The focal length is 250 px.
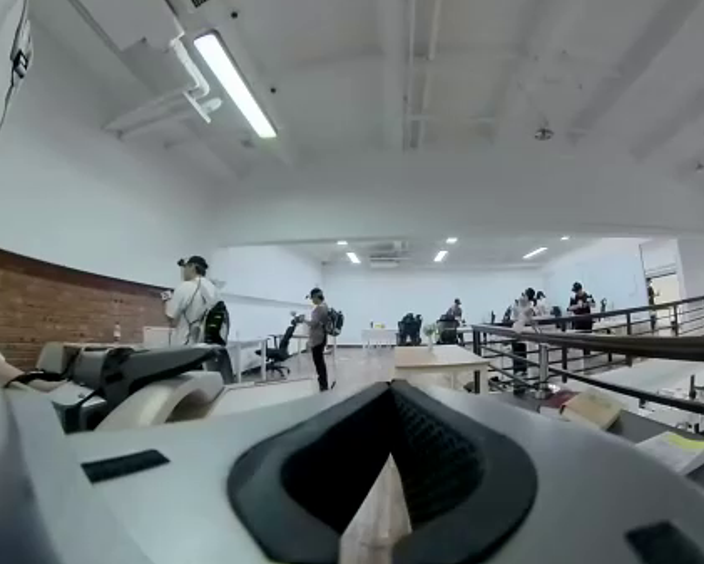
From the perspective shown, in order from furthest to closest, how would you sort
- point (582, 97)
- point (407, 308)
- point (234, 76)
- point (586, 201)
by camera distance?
point (407, 308) > point (586, 201) > point (582, 97) > point (234, 76)

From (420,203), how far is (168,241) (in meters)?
3.255

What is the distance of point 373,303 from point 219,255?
373.3 cm

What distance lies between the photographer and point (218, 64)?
142.1 centimetres

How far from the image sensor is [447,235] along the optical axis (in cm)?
305.1

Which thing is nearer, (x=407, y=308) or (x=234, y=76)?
(x=234, y=76)

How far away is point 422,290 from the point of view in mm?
6075

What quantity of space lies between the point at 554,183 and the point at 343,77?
3.183m

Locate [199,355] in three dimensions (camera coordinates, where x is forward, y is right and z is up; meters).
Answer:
(0.210, -0.136, -0.066)

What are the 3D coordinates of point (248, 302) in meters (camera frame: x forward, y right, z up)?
(4.716, -1.972, -0.396)

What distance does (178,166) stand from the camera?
284.2 centimetres

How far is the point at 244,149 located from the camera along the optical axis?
10.573 feet

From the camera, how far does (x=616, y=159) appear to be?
2.484 m

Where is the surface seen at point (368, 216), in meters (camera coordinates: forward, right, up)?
(3.190, 0.208, 0.849)

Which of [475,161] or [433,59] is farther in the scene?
[475,161]

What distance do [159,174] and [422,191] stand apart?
131.26 inches

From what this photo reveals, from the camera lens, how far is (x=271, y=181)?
11.518ft

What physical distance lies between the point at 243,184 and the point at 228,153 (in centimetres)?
52.5

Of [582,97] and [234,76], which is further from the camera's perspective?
[582,97]

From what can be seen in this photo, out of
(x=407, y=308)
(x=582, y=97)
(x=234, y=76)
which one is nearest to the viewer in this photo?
(x=234, y=76)

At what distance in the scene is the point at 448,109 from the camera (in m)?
2.553

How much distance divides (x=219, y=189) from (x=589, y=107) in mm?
5544

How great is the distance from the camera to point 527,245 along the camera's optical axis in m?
4.952
